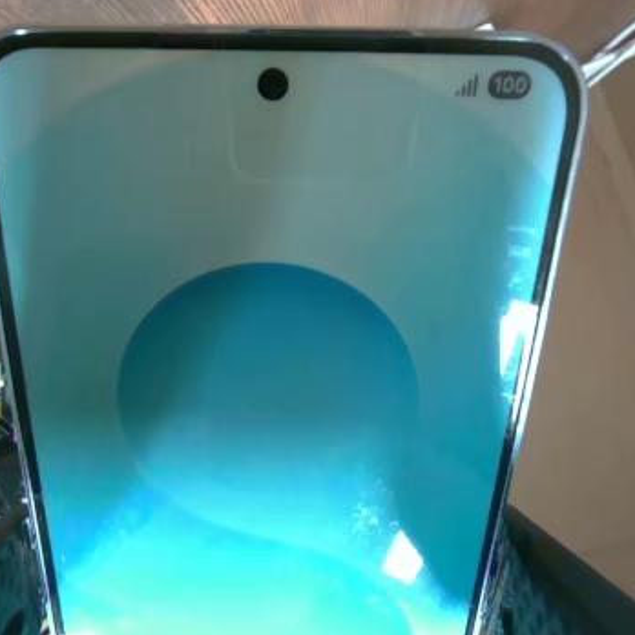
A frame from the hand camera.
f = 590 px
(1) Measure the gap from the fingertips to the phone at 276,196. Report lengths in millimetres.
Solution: 55 mm
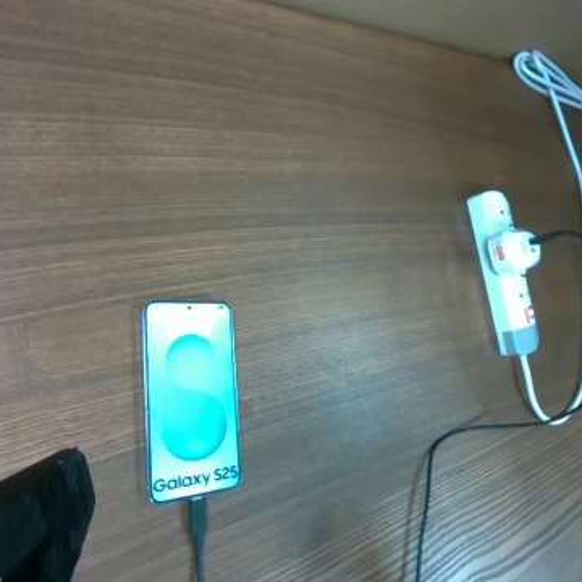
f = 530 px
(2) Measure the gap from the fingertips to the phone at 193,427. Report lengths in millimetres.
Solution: 325 mm
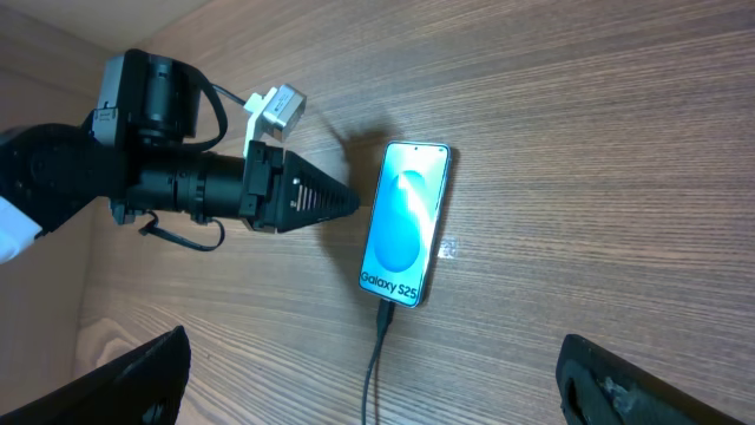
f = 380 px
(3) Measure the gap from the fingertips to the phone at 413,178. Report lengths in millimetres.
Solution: 266 mm
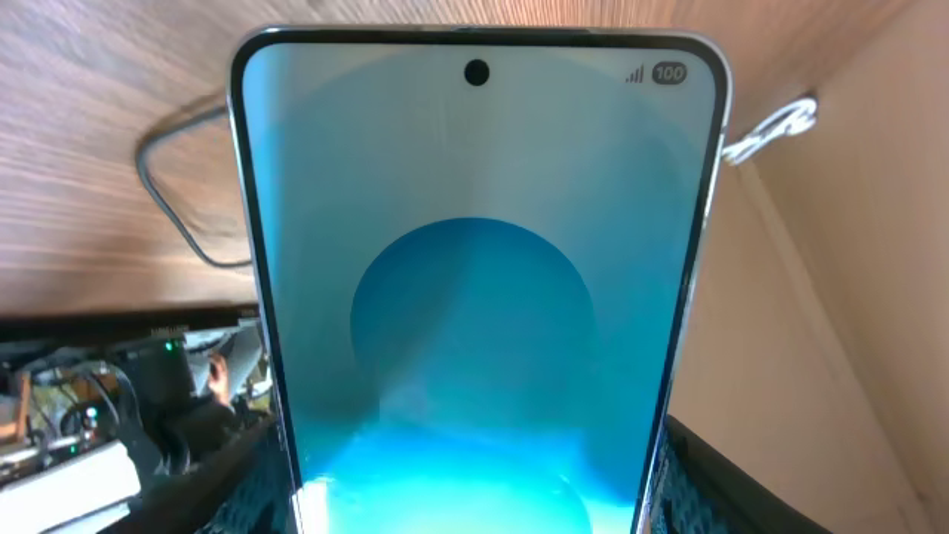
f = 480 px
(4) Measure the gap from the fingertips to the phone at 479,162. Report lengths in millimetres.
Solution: 55 mm
